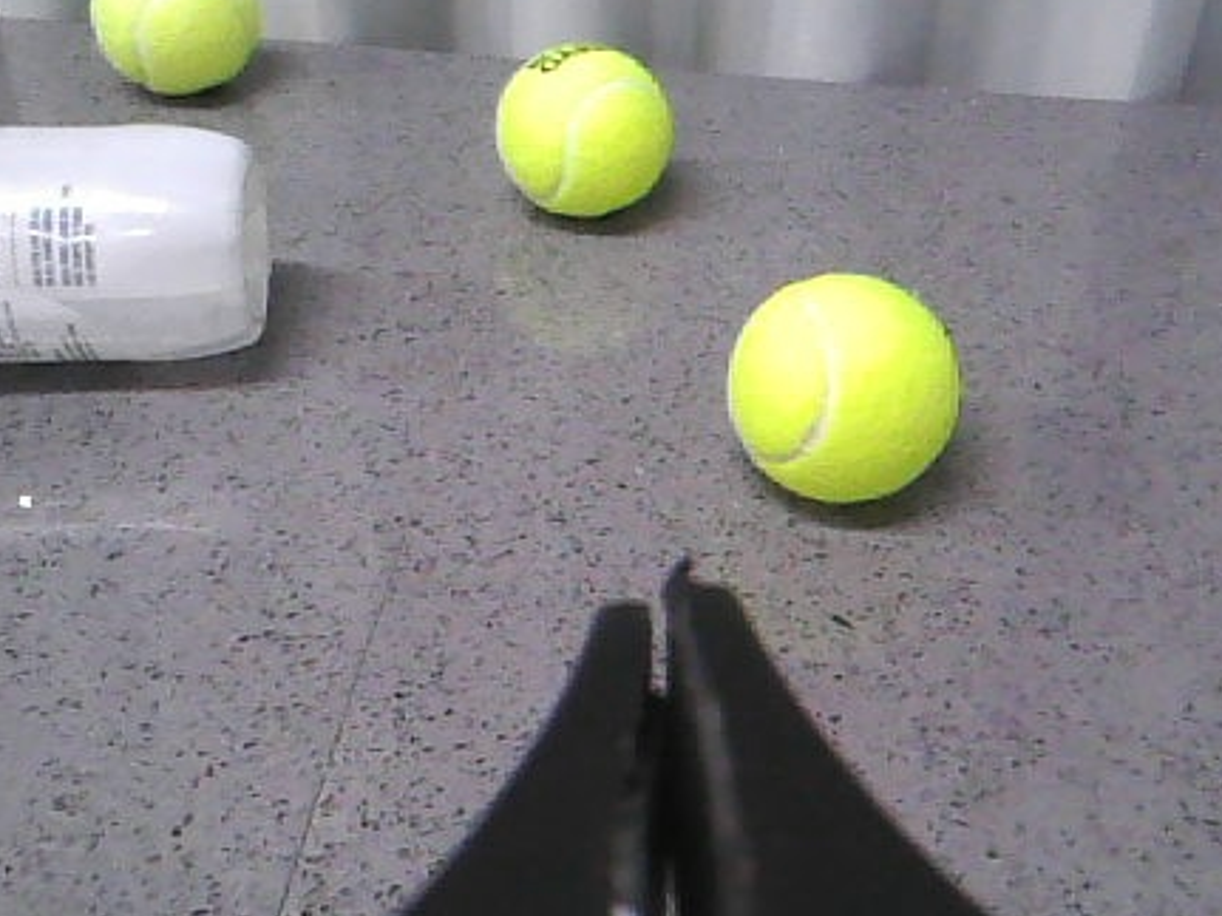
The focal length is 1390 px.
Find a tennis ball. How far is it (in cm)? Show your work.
Pixel: (843, 370)
Edges: (727, 387), (959, 387)
Size in the image = 959 - 727 = 232 px
Physical size: about 6.5 cm
Distance from the camera = focal length * physical size / size in the image = 1390 * 6.5 / 232 = 38.9 cm
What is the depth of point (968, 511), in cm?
41.2
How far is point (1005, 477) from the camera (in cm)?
42.7
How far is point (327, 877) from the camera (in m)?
0.302
